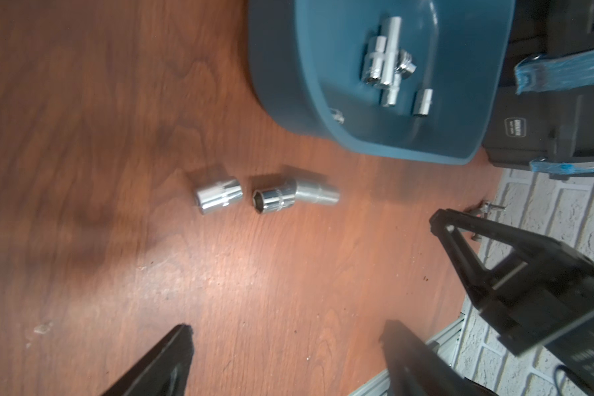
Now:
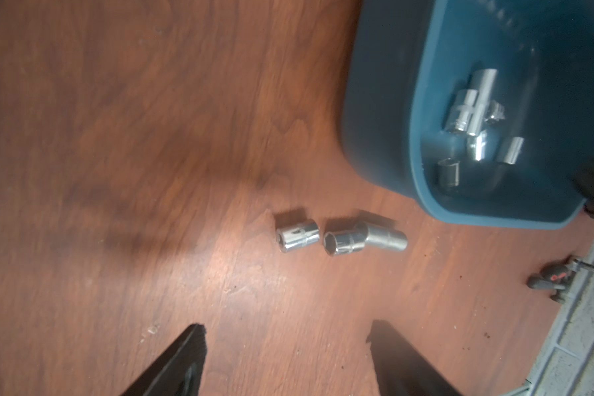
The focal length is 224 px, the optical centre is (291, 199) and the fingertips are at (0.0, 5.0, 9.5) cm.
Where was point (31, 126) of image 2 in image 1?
out of view
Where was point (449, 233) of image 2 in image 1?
[381, 186]
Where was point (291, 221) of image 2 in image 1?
[209, 180]
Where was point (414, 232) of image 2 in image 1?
[347, 185]
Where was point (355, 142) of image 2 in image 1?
[266, 86]
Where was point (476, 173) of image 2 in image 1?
[395, 124]
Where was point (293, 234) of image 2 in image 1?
[211, 193]
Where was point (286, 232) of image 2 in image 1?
[202, 192]
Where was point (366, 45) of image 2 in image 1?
out of view
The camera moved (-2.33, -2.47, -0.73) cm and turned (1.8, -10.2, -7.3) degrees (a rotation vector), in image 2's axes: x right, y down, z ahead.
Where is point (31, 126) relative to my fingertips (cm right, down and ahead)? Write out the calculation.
Match in image 1: out of view, so can't triangulate
Estimated depth ~ 9.2 cm
Right of the camera ~ -10.7 cm
Down from the camera ~ -2.8 cm
Offset = (right, down, depth) - fingertips = (-10.7, -2.8, 9.2) - (0.0, 5.0, 9.5) = (-10.7, -7.8, -0.3) cm
Is that point where the fingertips would close? no
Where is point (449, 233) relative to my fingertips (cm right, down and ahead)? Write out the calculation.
Match in image 1: (381, 186)
Lens distortion: small, but non-square pixels can throw off triangulation
Estimated depth ~ 23.9 cm
Right of the camera ~ 17.0 cm
Down from the camera ~ 3.3 cm
Offset = (right, down, depth) - fingertips = (17.0, 3.3, 23.9) - (0.0, 5.0, 9.5) = (17.0, -1.7, 14.4) cm
Is that point where the fingertips would close? no
